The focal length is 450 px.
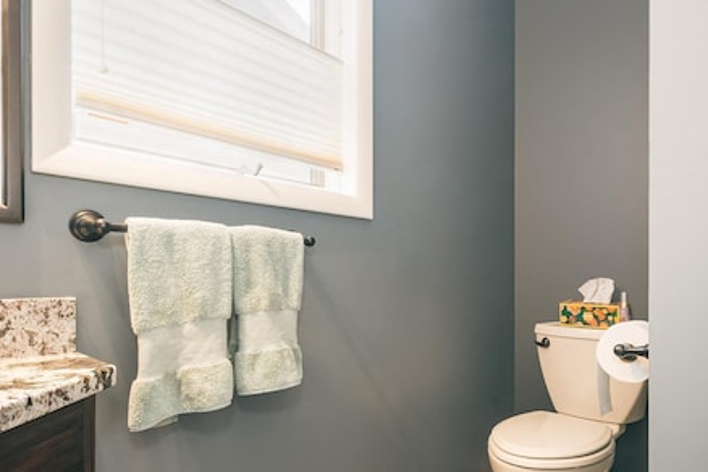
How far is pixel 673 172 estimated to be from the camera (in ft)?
3.00

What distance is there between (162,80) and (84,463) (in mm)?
875

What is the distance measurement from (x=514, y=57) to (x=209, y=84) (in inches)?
63.3

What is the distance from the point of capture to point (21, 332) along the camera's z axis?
891 mm

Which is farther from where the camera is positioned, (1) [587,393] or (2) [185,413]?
(1) [587,393]

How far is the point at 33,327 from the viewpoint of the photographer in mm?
907

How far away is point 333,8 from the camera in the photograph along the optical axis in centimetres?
161

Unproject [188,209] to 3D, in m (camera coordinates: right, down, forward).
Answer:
(-0.39, -0.06, 1.16)

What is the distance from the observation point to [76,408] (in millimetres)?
678

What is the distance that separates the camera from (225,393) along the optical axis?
1.06 m

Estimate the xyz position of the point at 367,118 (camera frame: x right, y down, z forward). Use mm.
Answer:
(58, -390, 1558)

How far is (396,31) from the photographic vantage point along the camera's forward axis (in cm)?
170

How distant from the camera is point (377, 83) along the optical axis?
63.7 inches

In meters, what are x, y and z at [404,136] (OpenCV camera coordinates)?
(0.20, -0.37, 1.70)

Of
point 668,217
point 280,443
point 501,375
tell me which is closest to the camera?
point 668,217

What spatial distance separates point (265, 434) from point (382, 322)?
52 cm

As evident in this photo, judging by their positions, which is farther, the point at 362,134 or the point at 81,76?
the point at 362,134

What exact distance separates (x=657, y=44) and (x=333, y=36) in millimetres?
1008

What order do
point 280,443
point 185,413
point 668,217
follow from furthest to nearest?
point 280,443 > point 185,413 > point 668,217

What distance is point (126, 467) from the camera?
102cm

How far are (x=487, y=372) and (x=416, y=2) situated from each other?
62.1 inches

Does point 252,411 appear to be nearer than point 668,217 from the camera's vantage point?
No

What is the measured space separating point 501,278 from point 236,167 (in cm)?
135
